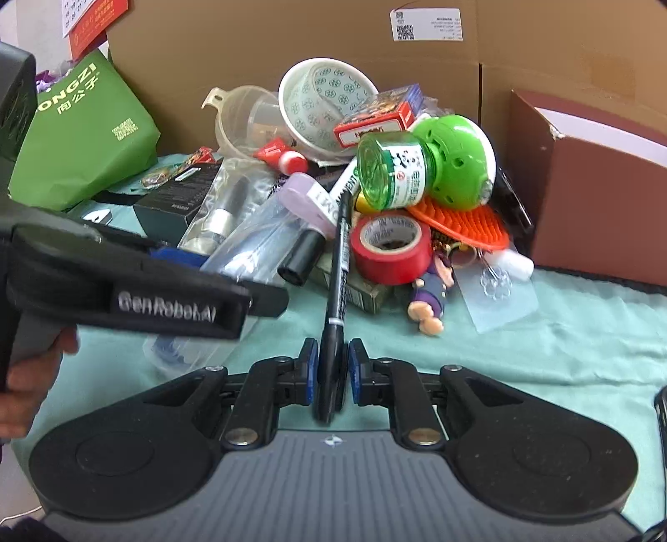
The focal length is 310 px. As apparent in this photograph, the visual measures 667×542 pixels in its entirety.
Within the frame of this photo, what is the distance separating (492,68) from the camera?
0.873 ft

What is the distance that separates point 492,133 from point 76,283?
40.8cm

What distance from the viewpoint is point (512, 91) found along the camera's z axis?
0.859ft

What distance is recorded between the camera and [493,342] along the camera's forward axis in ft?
0.55

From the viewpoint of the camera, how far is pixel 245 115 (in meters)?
0.31

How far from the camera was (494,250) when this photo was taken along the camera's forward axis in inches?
7.12

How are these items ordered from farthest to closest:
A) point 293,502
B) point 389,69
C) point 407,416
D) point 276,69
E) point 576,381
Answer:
point 276,69 → point 389,69 → point 576,381 → point 407,416 → point 293,502

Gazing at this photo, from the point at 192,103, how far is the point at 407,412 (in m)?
0.56

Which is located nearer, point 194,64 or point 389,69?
point 389,69

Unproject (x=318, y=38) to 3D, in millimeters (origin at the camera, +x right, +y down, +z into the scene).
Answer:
(-20, -295, 312)

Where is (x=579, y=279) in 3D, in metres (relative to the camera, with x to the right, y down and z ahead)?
(0.197, 0.006, 0.195)

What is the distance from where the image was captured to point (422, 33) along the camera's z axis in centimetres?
26.9

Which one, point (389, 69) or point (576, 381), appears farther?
point (389, 69)

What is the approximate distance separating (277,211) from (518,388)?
187mm

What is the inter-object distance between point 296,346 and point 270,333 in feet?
0.07

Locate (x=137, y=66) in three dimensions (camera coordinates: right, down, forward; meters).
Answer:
(-0.381, -0.400, 0.416)

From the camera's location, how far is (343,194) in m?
0.20

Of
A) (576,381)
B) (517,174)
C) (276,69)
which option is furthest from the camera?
(276,69)

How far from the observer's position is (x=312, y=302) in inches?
8.17

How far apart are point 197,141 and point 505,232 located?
0.52 meters

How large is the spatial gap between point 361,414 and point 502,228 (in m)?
0.17

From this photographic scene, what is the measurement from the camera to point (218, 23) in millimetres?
328

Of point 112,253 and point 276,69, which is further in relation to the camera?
point 276,69
